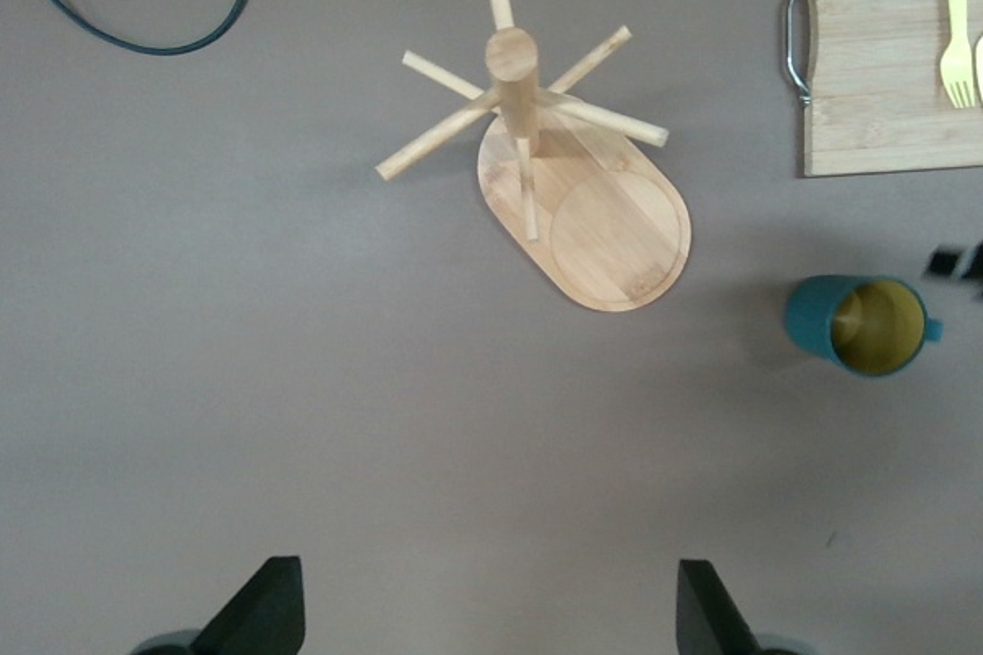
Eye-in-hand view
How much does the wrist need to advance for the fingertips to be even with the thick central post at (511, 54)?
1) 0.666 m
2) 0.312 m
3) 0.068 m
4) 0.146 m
4
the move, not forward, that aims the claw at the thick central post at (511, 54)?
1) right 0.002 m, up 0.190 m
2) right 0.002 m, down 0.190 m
1
